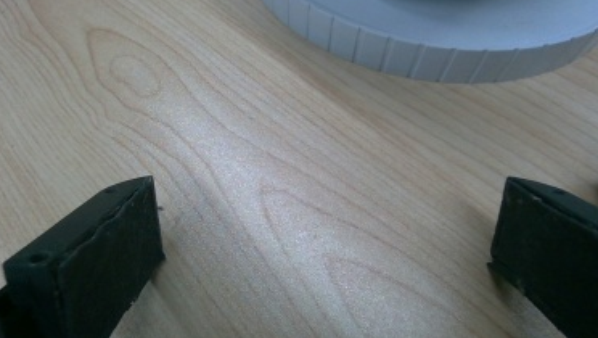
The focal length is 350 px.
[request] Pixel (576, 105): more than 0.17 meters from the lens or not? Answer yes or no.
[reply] No
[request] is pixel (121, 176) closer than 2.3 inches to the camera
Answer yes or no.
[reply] No
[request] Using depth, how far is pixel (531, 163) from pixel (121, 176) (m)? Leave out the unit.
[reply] 0.126
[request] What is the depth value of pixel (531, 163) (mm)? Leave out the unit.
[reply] 108
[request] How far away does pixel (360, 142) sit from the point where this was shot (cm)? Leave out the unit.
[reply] 11.1
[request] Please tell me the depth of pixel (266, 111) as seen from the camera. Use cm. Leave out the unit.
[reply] 11.7
